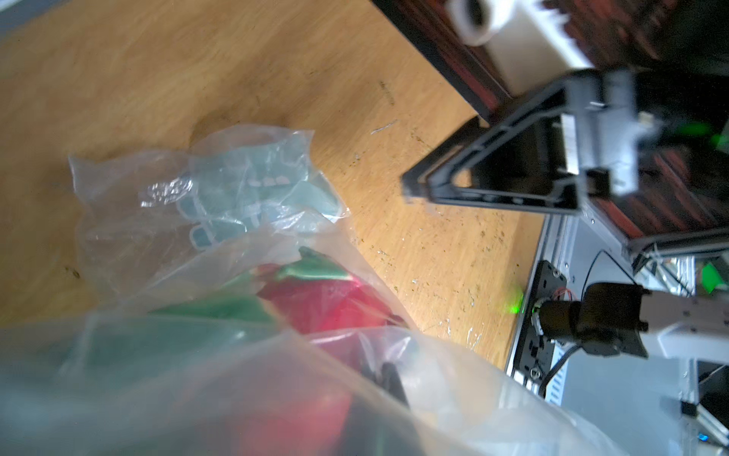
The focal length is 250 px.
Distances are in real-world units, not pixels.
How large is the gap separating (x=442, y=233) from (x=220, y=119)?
0.340m

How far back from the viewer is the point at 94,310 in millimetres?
227

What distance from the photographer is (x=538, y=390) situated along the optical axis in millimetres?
418

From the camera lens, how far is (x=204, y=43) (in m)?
0.315

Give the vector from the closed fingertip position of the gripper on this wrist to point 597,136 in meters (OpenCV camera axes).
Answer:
(0.110, -0.094, 0.030)

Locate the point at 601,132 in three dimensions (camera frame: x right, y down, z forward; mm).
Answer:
(113, -45, 126)

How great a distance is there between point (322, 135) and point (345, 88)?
0.088m

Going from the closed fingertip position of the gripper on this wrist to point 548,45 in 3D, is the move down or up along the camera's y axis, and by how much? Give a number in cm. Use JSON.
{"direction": "up", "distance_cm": 14.2}

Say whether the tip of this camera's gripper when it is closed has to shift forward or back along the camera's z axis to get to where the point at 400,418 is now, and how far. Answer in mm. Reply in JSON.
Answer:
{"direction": "back", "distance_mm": 27}

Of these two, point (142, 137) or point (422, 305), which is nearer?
point (142, 137)

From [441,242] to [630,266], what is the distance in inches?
22.21

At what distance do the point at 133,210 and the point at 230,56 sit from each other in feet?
0.690

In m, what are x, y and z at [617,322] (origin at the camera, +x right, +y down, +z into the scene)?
(0.317, 0.111, 0.331)

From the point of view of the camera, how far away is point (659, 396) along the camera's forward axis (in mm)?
563

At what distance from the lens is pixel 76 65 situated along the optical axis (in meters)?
0.260

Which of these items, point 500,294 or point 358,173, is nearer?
point 358,173

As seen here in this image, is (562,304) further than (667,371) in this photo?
No

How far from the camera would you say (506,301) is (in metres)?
0.443

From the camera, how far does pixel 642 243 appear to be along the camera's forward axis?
24.01 inches

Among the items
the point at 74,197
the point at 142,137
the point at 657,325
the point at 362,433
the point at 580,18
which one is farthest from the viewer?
the point at 580,18

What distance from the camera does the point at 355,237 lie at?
345mm

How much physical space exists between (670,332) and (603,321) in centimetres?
6.0

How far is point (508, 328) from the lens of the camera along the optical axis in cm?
43.5

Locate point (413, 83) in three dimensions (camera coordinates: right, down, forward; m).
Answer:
(0.071, -0.242, 0.450)

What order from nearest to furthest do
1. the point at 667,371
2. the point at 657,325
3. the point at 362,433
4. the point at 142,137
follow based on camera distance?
the point at 362,433 < the point at 142,137 < the point at 657,325 < the point at 667,371

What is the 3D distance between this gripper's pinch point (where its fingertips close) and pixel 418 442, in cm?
11.6

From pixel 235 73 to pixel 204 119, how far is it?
7.4 centimetres
